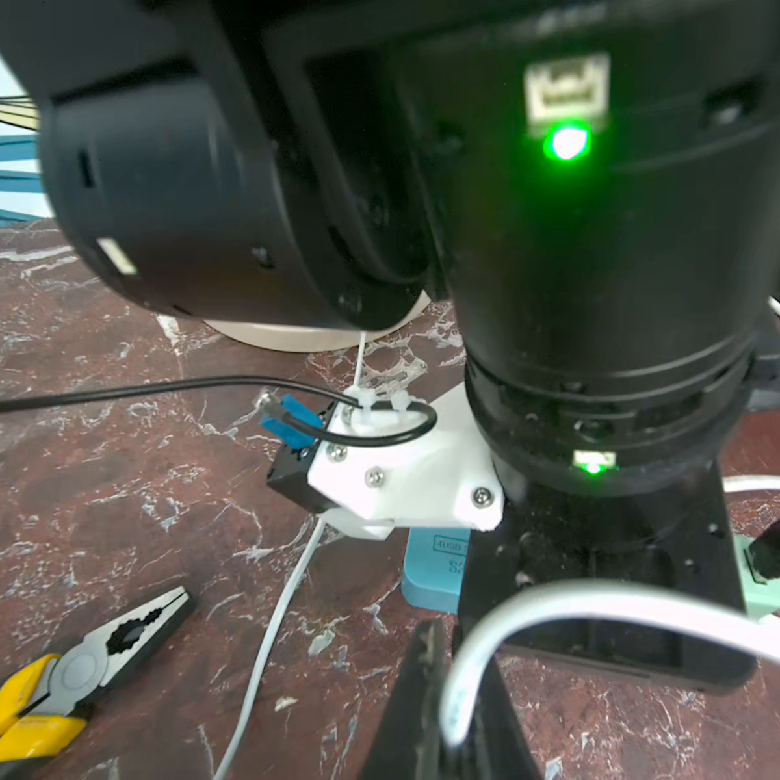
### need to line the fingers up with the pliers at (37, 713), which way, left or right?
left

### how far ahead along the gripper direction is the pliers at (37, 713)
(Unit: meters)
0.037

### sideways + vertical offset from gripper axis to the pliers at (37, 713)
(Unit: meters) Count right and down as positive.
(-0.161, 0.096)

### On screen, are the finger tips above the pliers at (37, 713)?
yes

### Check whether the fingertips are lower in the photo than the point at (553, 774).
no

